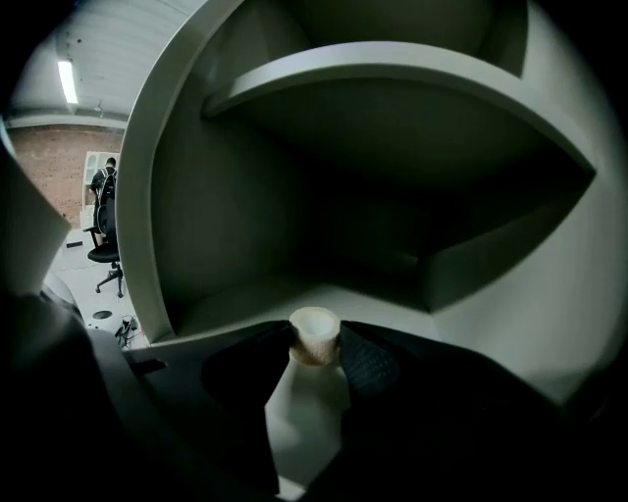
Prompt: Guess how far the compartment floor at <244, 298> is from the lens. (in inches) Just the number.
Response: 6.7

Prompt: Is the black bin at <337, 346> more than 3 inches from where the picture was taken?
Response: Not in the image.

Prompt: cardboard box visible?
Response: No.

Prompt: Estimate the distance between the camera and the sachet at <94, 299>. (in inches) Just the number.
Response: No sachet in view.

